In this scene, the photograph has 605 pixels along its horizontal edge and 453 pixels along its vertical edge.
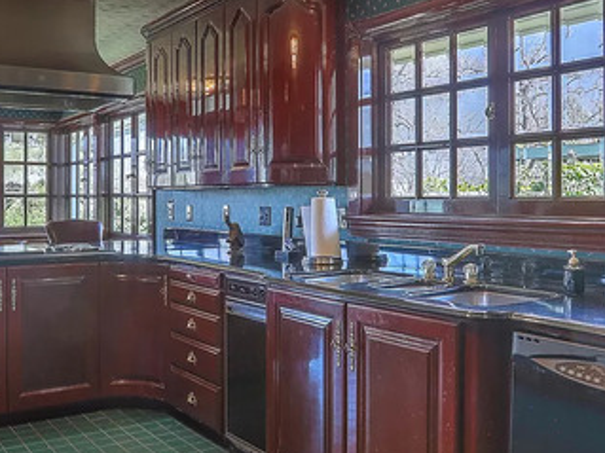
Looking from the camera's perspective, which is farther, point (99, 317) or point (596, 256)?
point (99, 317)

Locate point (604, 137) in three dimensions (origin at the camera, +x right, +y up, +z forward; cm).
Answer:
(104, 32, 270)

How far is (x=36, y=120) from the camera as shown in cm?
765

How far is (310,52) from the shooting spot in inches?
140

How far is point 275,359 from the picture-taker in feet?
9.91

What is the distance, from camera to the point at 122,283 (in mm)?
4070

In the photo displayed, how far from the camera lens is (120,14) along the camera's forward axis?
14.9 feet

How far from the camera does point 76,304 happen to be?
3999mm

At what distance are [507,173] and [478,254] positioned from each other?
14.5 inches

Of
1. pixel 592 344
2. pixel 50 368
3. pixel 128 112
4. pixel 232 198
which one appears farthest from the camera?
pixel 128 112

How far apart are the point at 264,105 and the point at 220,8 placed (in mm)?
685

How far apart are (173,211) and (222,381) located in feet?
7.25

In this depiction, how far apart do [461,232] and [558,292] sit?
52 centimetres

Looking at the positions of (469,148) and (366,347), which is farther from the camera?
(469,148)

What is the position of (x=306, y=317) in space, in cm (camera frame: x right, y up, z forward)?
(1, -33, 283)

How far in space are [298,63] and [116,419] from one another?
2.06 m

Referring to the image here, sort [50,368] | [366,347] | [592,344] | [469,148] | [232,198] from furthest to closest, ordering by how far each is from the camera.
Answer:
[232,198]
[50,368]
[469,148]
[366,347]
[592,344]

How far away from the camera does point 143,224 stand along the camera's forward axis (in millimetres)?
6040

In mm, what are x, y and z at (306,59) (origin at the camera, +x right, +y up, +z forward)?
(15, 802, 3564)

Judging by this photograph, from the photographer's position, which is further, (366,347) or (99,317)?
(99,317)

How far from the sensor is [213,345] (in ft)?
11.7

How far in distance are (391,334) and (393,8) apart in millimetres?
1600

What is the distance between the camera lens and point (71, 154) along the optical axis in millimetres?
7574
